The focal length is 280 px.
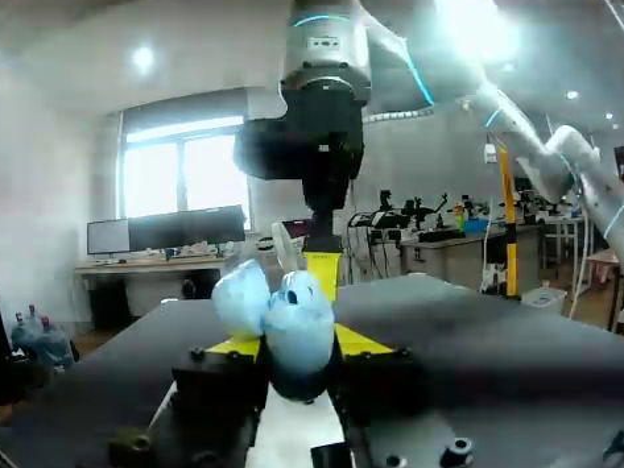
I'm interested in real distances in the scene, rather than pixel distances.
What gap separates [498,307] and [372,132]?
9.168 ft

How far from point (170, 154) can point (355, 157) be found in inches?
122.13

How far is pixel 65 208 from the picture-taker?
6.307 ft

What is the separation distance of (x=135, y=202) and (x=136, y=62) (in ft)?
5.127

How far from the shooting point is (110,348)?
31.8 cm

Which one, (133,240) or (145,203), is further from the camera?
(145,203)

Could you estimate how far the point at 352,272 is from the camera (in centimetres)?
251.6

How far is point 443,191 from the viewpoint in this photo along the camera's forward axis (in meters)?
2.898

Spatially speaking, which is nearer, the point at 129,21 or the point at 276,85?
the point at 129,21

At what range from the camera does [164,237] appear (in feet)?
7.594

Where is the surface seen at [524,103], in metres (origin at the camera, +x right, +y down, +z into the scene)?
(2.789, -1.635, 2.510)

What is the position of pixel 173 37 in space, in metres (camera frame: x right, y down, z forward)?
(-1.129, -1.619, 1.653)

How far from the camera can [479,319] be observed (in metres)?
0.337

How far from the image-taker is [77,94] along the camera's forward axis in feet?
5.933

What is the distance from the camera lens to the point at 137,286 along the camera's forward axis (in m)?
2.427

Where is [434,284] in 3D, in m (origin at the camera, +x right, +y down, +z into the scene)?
(0.280, 0.116, 0.585)

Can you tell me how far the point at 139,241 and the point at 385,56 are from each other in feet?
8.745

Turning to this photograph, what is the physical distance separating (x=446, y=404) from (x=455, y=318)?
0.696ft

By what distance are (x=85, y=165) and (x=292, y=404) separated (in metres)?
3.317

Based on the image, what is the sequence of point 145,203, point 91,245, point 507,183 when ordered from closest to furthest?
point 507,183, point 91,245, point 145,203

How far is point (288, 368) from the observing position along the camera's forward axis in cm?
9.9

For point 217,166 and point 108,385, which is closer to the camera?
point 108,385

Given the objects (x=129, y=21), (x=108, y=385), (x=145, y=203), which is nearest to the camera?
(x=108, y=385)
